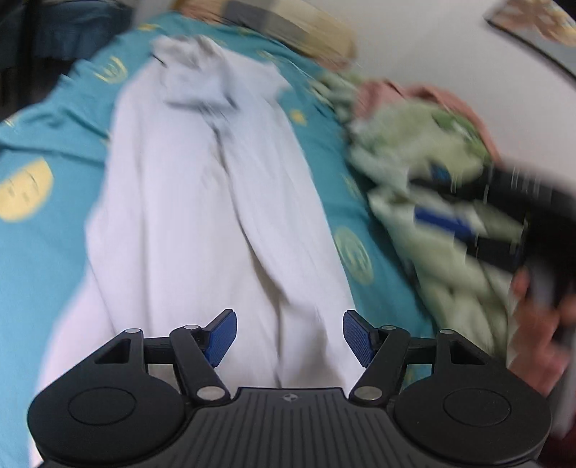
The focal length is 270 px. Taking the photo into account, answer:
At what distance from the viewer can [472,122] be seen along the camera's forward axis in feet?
1.451

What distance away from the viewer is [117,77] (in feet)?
0.866

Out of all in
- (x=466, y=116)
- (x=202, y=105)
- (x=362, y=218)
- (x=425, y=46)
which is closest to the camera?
(x=202, y=105)

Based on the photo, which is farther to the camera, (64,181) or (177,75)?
(177,75)

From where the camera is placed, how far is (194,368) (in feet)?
0.230

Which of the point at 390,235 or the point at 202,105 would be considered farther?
the point at 390,235

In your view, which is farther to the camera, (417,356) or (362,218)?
(362,218)

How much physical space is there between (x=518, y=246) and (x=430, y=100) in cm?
53.9

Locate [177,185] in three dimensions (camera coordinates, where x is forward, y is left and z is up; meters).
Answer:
(0.222, 0.102, 0.060)

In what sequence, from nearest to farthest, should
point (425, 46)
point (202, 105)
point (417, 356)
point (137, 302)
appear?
point (417, 356) → point (137, 302) → point (202, 105) → point (425, 46)

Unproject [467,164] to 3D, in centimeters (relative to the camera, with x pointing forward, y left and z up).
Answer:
(37.8, -30.9, 15.2)

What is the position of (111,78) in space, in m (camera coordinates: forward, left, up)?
(0.256, 0.254, 0.245)

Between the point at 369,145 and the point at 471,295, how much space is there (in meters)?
0.350

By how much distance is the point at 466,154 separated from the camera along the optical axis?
1.250 ft

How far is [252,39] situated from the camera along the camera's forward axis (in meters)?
0.606

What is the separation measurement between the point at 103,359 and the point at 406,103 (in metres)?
0.692

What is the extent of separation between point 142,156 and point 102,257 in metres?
0.109

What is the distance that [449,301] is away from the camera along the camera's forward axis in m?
0.354

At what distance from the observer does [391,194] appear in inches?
17.21

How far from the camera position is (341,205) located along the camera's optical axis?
1.239ft

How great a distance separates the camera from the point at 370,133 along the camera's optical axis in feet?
1.677

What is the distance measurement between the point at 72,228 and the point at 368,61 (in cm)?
139.7

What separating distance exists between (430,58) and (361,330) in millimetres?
1382
